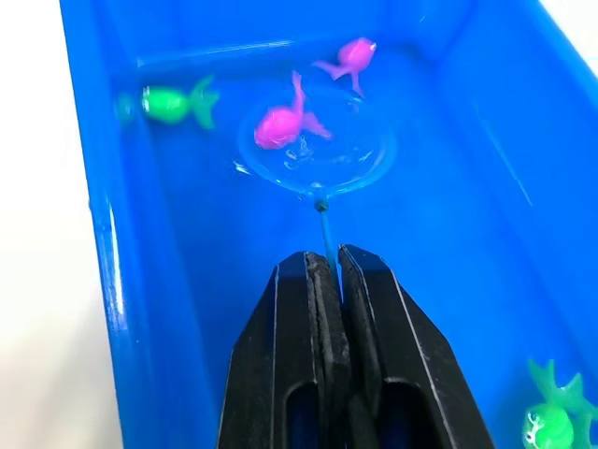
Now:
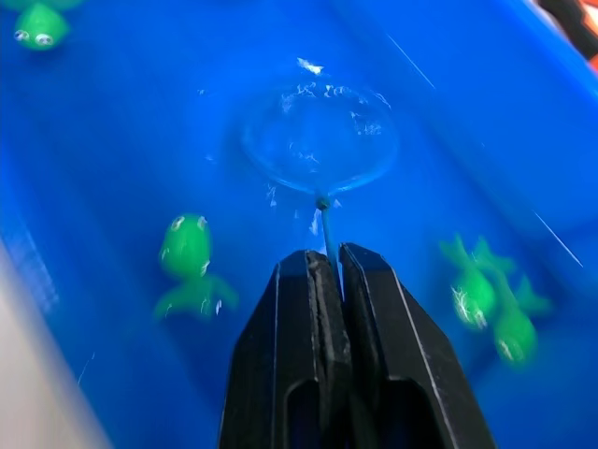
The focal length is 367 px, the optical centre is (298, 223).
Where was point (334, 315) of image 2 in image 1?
on the gripper
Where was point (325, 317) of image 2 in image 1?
on the gripper
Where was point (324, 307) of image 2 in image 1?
on the gripper
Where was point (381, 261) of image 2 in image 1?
on the gripper
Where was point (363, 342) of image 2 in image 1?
on the gripper
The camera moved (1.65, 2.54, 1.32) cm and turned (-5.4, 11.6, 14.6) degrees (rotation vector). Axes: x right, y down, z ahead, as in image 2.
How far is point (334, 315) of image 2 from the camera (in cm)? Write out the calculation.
In image 1: it moves with the camera, so can't triangulate
Depth by eye ≈ 6.7 cm
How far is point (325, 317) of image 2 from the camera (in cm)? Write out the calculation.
In image 1: it moves with the camera, so can't triangulate
Depth by eye ≈ 6.6 cm
